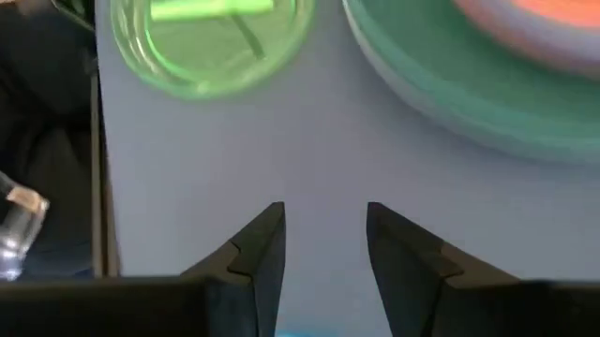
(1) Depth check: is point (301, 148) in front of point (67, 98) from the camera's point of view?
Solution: yes
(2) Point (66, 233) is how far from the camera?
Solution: 37.6 centimetres
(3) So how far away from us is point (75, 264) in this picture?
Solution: 37.7 centimetres
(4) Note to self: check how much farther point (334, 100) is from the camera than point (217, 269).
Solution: 13.7 centimetres
